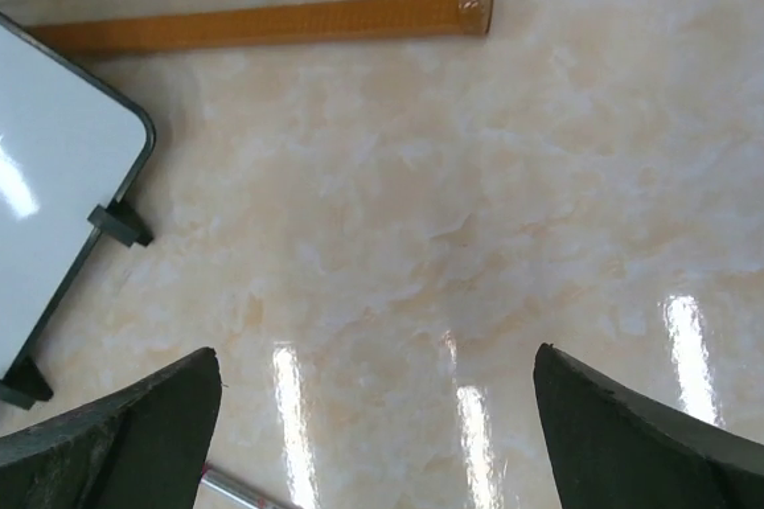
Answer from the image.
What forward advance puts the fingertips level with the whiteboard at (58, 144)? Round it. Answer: 8 inches
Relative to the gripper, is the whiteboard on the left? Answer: yes
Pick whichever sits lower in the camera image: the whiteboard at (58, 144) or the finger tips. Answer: the finger tips
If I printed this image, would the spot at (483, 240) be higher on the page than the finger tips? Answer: yes
